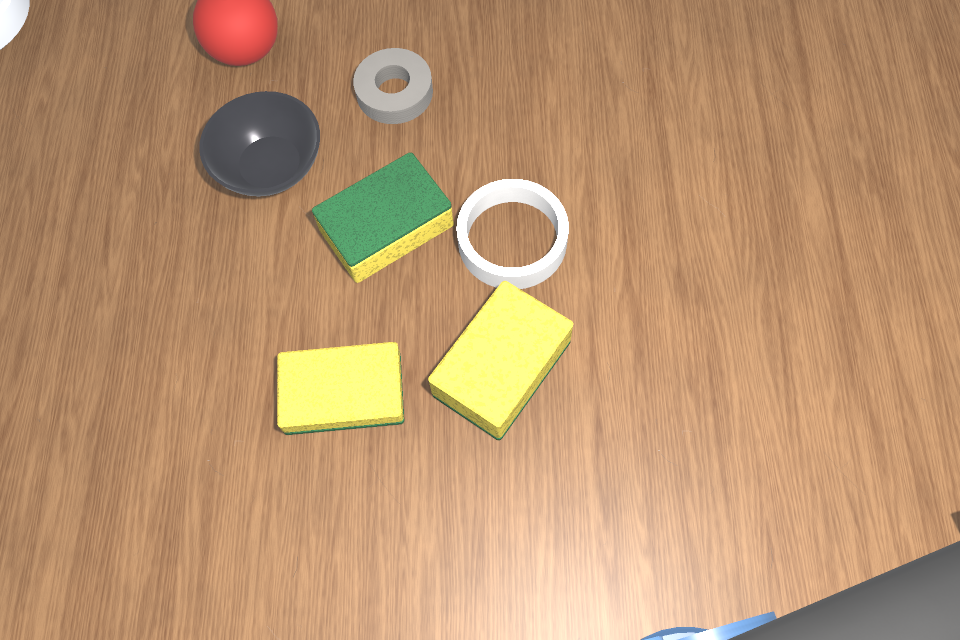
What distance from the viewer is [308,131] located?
78.5 centimetres

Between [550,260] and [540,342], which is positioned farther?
[550,260]

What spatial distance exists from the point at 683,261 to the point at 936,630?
0.427 metres

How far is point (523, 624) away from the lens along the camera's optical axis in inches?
25.00

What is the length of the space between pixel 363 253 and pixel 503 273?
0.373 feet

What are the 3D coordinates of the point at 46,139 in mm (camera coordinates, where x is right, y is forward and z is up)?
(-396, 815, 165)

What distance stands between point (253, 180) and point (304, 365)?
19.4cm

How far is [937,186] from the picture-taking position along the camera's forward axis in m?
0.767

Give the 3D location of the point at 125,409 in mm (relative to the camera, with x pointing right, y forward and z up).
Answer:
(-281, 709, -71)

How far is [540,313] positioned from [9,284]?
45.1cm

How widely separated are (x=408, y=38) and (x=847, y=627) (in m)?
0.667

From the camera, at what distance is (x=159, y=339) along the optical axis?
28.82 inches

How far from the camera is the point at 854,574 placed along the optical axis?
2.105ft

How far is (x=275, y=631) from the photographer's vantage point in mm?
638

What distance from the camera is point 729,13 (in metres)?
0.849

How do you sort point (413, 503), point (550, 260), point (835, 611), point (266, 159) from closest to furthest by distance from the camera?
point (835, 611)
point (413, 503)
point (550, 260)
point (266, 159)

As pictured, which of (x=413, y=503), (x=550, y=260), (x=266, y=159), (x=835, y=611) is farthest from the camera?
(x=266, y=159)

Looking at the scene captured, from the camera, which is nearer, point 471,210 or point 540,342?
point 540,342

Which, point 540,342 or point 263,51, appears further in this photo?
point 263,51

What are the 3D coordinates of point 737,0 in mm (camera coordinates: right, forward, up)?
(247, 855, 306)

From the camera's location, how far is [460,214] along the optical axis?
2.436ft

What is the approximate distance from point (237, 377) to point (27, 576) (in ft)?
0.682

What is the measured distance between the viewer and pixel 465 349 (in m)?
0.678
